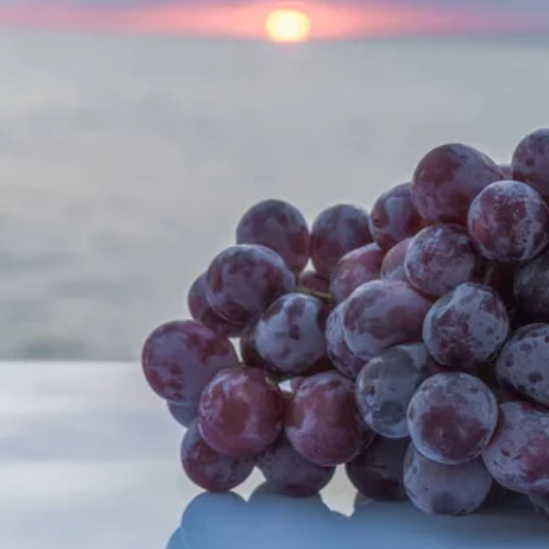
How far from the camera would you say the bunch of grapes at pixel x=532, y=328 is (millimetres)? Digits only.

443

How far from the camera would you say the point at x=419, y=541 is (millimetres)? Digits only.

460

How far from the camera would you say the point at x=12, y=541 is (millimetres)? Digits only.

455

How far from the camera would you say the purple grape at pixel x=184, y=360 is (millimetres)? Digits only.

485

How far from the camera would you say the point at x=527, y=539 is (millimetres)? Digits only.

463

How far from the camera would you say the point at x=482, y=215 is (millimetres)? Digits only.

437

